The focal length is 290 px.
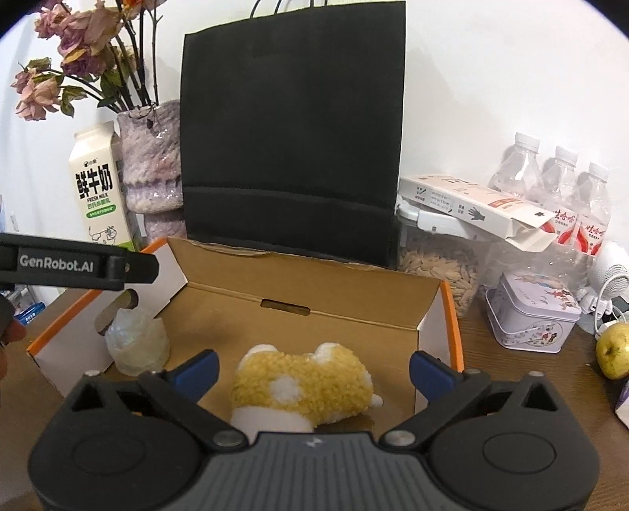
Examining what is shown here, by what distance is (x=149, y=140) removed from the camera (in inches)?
11.18

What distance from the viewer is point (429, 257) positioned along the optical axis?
29.1 centimetres

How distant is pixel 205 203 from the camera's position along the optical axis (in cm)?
32.0

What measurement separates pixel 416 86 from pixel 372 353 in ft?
1.024

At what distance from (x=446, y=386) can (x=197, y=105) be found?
0.338 meters

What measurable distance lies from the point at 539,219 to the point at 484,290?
0.487ft

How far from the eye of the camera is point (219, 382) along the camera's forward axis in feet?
0.786

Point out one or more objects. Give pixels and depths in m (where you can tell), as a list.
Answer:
- seed jar (440,275)
- yellow-and-white plush toy (302,385): 0.178 m
- pear (613,354)
- glove box (479,208): 0.219 m
- tin (530,315): 0.242 m

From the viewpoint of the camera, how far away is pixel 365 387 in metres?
0.197

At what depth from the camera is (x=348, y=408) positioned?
0.189m

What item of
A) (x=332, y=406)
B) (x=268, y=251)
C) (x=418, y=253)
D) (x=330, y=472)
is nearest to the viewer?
(x=330, y=472)

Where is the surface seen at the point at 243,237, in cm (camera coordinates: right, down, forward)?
(-8.3, -5.4, 33.0)

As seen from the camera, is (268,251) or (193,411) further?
(268,251)

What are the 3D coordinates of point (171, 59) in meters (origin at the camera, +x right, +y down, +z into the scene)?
(-0.230, -0.360, 0.323)

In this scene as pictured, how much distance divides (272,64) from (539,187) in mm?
336

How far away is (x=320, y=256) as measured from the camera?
306 millimetres

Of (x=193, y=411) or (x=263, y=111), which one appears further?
(x=263, y=111)

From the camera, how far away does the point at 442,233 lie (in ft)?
0.838
